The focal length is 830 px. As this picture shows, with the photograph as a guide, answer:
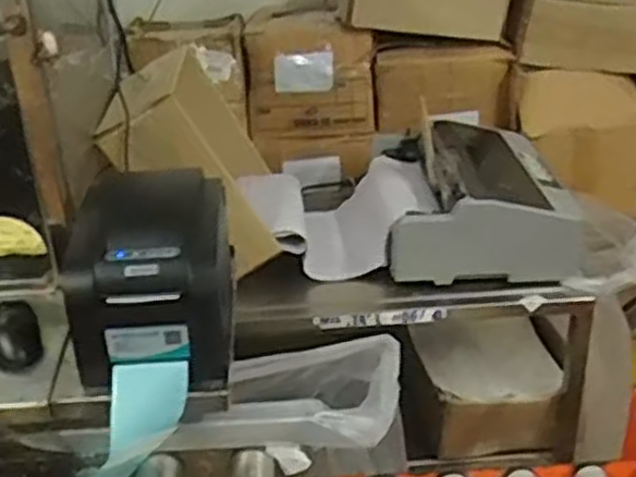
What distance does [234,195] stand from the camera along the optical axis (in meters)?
1.138

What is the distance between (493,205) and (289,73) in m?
0.581

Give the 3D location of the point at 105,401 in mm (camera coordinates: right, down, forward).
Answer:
(-213, 163, 822)

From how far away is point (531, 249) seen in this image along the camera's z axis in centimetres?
119.1

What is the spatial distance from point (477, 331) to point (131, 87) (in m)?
0.719

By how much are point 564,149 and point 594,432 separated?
551 mm

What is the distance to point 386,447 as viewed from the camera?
1018mm

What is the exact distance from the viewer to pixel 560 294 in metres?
1.206

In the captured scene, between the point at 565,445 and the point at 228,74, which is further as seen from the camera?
the point at 228,74

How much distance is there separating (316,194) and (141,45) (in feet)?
1.461

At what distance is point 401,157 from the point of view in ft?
4.748

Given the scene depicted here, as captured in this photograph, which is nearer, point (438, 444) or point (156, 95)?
point (156, 95)

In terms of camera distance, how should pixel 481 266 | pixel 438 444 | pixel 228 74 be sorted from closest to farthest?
pixel 481 266
pixel 438 444
pixel 228 74

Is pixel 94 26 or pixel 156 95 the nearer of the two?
pixel 156 95

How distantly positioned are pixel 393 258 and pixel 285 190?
240 mm

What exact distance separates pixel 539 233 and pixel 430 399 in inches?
13.26

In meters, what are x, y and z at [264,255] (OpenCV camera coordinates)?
(-0.078, 0.024, 1.200)

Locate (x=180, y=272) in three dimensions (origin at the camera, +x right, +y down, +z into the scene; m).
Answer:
(-0.134, 0.033, 0.800)

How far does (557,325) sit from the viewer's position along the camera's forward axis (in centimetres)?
143.6

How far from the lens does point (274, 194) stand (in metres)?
1.309

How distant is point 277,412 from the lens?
896 millimetres

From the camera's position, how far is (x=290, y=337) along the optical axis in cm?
118.9

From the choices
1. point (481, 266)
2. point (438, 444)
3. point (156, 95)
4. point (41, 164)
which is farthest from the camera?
point (438, 444)
